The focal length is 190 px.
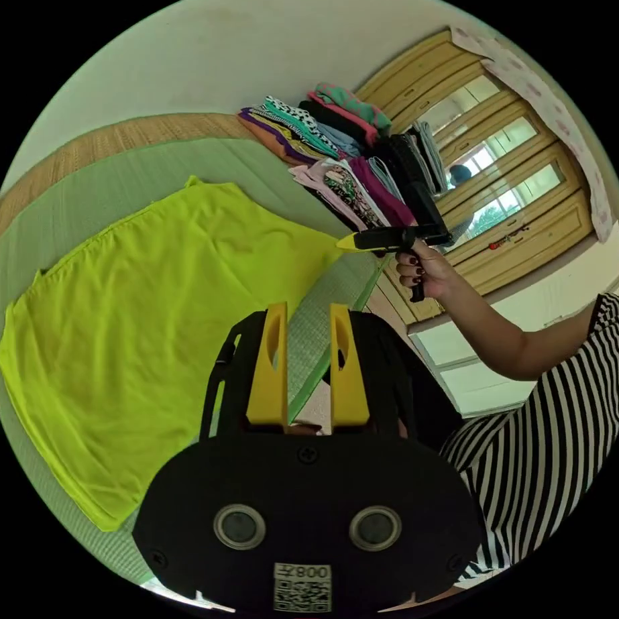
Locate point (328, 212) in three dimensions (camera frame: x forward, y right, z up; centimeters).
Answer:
(64.0, 6.9, 35.7)

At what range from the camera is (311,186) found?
0.627 meters

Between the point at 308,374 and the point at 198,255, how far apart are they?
28.8 cm

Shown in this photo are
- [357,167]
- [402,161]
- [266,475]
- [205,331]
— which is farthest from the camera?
[402,161]

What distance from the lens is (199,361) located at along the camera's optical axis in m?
0.238

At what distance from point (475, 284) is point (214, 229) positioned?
189.9 centimetres

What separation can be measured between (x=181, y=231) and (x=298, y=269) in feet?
0.839

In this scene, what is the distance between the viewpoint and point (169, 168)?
0.314m

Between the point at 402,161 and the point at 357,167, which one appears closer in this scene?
the point at 357,167

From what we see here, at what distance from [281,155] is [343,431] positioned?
0.879m

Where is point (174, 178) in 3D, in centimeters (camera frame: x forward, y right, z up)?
(31.4, -32.3, 31.6)

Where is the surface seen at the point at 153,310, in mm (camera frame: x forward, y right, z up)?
(221, -229, -1)

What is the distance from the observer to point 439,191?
80.7cm

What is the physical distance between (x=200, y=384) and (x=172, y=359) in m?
0.055

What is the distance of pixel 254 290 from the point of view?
0.336 m

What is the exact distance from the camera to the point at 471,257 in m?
1.197

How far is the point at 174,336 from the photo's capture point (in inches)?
9.00

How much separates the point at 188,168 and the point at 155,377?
1.637 feet

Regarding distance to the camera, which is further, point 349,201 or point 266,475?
point 349,201

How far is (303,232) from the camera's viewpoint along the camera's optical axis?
1.583ft

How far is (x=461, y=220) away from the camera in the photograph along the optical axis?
108.0cm

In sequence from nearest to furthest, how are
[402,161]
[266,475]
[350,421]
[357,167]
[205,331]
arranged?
[266,475] < [350,421] < [205,331] < [357,167] < [402,161]

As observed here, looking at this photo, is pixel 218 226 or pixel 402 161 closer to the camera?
pixel 218 226
